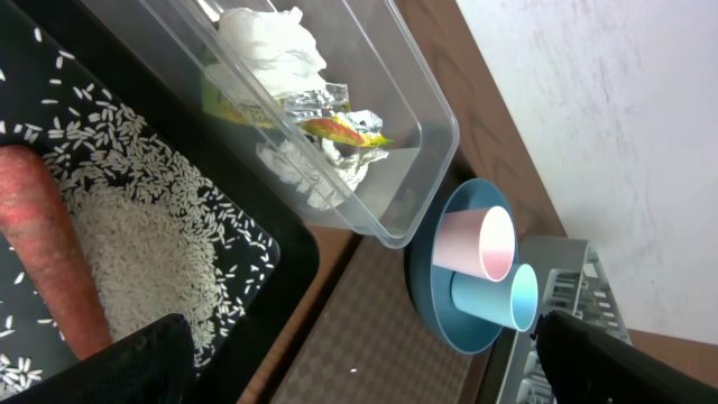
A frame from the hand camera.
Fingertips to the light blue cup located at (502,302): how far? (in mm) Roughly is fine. 347
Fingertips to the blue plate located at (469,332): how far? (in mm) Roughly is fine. 393
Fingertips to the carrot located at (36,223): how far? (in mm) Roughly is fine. 177
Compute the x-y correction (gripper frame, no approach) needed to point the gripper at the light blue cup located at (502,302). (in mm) 153 right, then 200 down
